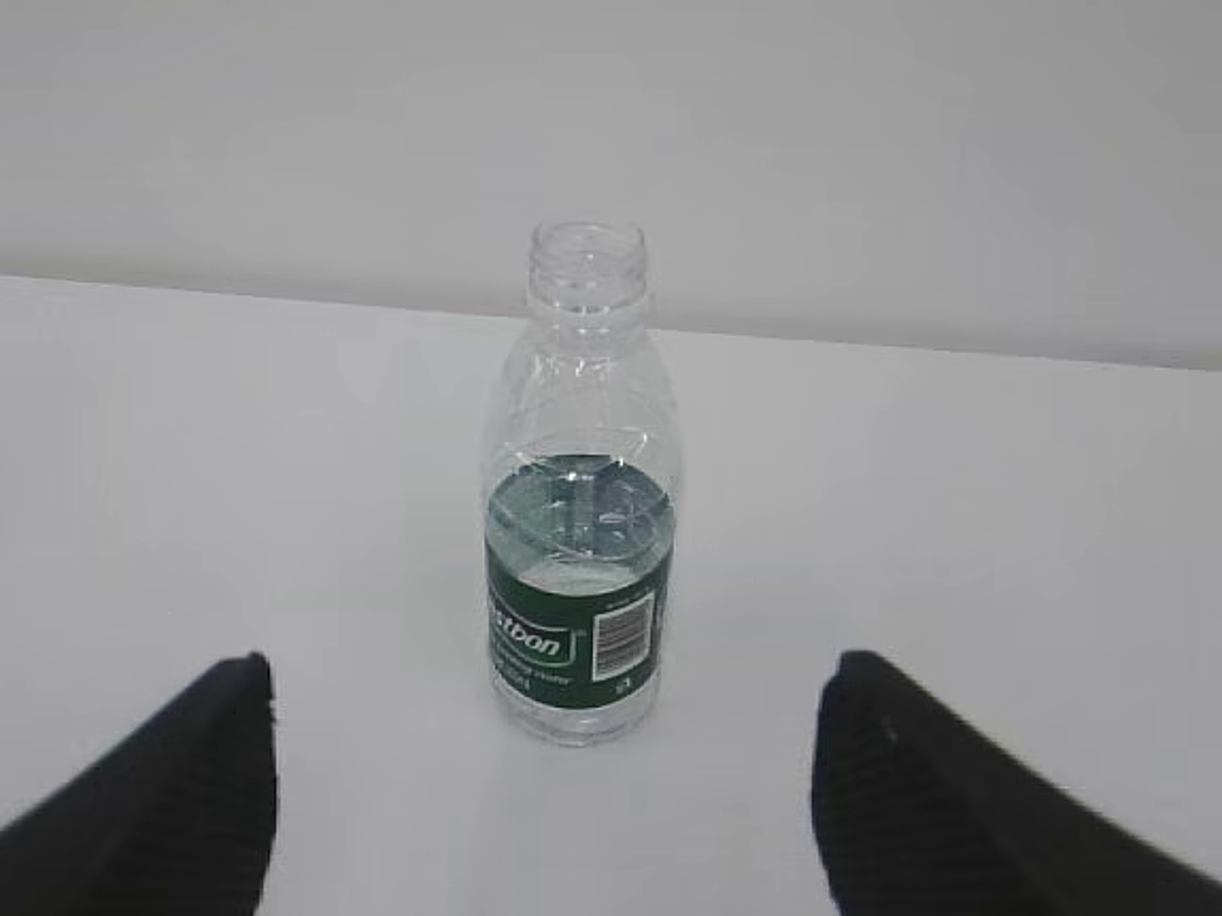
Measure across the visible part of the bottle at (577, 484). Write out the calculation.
Physical size ≈ 5.6 cm
Endpoints: (483, 484), (679, 484)
Apparent size = 679 - 483 = 196 px
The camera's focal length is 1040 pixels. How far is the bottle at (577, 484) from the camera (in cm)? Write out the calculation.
Depth = focal length × physical size / apparent size = 1040 × 5.6 / 196 = 29.7 cm
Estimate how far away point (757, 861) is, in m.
0.317
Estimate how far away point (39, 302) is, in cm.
56.8
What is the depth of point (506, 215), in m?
0.546
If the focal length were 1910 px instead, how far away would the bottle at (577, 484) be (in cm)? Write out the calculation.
Depth = focal length × physical size / apparent size = 1910 × 5.6 / 196 = 54.6 cm
